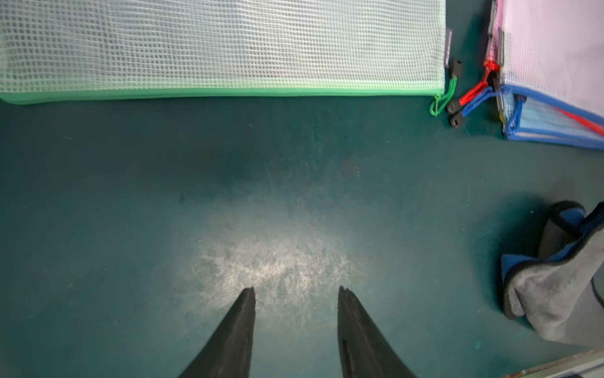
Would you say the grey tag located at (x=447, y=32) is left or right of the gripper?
Right
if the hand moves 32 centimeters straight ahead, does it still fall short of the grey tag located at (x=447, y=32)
No
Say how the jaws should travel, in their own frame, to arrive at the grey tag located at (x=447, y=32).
Right 13.7 centimeters; up 11.8 centimeters; forward 17.2 centimeters
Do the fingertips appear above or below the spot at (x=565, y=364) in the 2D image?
Above
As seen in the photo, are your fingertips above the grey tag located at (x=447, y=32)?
No
